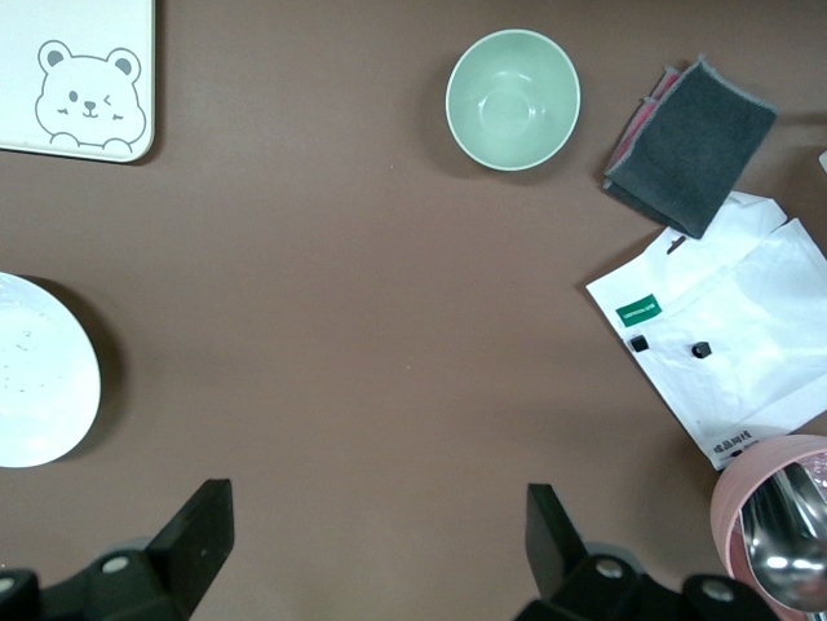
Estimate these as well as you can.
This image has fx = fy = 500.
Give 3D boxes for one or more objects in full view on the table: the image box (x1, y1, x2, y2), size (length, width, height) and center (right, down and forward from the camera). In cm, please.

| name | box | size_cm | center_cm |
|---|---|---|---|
| dark gray cloth | [605, 60, 777, 238] | [14.7, 11.4, 2.3] | [27.3, -15.8, 49.0] |
| green bowl | [446, 30, 580, 171] | [12.0, 11.6, 4.8] | [9.3, -19.6, 47.8] |

